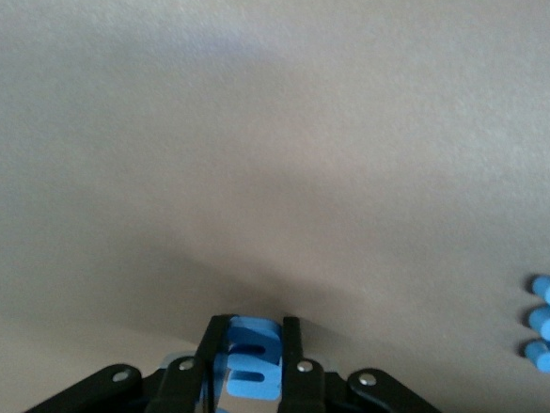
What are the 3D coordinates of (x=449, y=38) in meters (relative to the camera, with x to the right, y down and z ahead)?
(0.059, -0.056, 0.122)

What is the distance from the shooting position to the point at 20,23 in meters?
0.136

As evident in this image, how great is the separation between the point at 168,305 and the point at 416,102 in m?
0.130

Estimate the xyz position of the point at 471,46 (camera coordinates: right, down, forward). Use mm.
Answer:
(66, -54, 122)

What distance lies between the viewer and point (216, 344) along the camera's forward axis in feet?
0.445

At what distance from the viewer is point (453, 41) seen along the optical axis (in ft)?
0.400

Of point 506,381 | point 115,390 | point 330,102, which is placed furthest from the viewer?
point 506,381

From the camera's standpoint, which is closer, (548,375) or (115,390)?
(115,390)

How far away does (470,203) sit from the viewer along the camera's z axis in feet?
0.444

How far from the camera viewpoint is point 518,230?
0.446 ft

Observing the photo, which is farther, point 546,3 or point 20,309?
point 20,309

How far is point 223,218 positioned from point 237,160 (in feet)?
0.080

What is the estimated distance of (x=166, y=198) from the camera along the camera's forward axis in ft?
0.484

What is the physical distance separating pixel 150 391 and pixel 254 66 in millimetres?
113

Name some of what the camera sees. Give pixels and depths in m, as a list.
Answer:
- blue E-like letter [253,359]: 0.151 m

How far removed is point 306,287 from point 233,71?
0.089 meters

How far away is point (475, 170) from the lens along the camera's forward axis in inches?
5.20

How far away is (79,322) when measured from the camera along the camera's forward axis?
16.8cm
